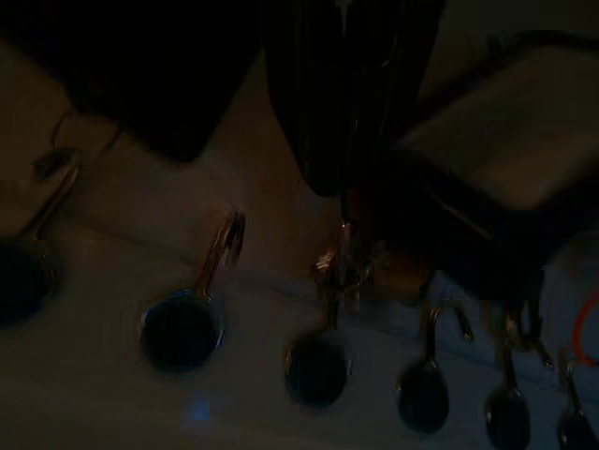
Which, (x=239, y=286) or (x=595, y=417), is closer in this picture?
(x=239, y=286)

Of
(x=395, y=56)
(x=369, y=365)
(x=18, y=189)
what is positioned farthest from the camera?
(x=369, y=365)

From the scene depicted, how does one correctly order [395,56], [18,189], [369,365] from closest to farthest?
1. [395,56]
2. [18,189]
3. [369,365]

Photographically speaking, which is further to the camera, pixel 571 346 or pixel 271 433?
pixel 571 346

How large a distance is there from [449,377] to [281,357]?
0.072 meters

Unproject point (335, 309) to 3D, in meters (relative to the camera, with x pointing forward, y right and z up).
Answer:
(0.127, 0.012, -0.027)

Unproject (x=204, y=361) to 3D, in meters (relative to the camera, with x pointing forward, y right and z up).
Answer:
(0.110, -0.028, -0.039)

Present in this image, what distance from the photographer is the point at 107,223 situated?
0.104 meters

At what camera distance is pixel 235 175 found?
0.392 feet

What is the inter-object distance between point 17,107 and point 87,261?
0.146 feet

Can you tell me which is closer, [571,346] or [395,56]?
[395,56]

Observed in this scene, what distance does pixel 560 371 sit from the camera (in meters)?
0.173

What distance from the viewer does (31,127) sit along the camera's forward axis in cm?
9.8

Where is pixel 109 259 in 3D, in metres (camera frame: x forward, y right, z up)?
(0.103, -0.053, -0.008)

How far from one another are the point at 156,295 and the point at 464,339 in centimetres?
12.0

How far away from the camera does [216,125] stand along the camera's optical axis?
0.393 feet

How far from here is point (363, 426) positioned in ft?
0.424

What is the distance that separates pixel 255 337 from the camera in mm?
117

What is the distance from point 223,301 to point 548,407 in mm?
160

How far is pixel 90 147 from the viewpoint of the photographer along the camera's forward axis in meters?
0.104

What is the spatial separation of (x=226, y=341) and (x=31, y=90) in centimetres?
8.9

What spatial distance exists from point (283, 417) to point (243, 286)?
0.045 meters

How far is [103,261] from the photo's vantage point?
103 millimetres
